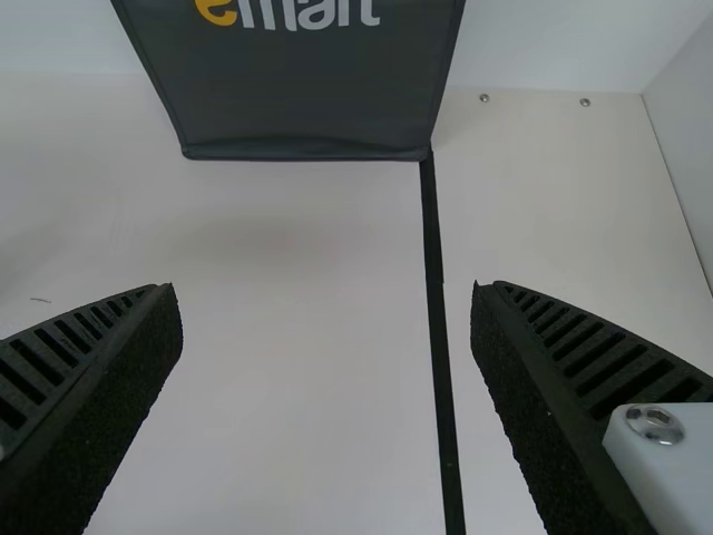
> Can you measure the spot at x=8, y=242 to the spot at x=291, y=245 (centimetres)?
30.7
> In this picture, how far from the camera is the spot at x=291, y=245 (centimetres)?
48.3
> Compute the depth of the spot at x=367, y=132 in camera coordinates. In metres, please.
0.494
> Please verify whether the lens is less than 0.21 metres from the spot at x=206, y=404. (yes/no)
no
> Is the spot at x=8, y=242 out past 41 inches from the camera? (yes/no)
no
